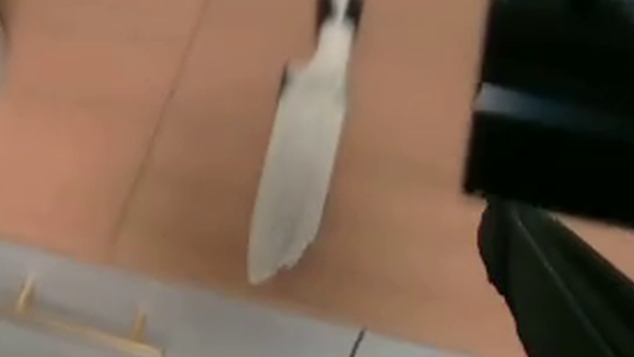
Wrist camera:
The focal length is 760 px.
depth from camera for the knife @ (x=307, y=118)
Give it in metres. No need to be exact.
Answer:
0.46 m
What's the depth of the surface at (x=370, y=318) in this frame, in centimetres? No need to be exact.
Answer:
42 cm
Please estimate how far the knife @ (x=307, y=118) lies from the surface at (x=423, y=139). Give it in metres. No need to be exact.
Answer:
0.07 m
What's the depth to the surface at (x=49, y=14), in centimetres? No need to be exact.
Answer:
51 cm
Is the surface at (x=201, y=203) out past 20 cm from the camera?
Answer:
yes
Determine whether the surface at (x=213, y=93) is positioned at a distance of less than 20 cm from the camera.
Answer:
no
